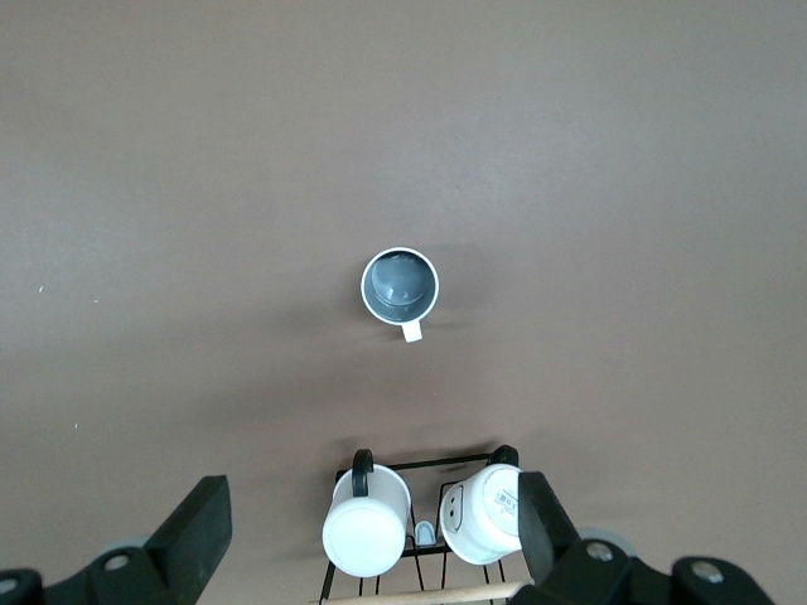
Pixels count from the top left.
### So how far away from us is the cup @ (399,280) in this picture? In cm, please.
The camera sees the cup @ (399,280) at a depth of 60.9 centimetres.

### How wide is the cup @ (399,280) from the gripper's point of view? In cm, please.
Measured across, the cup @ (399,280) comes to 9.4 centimetres.

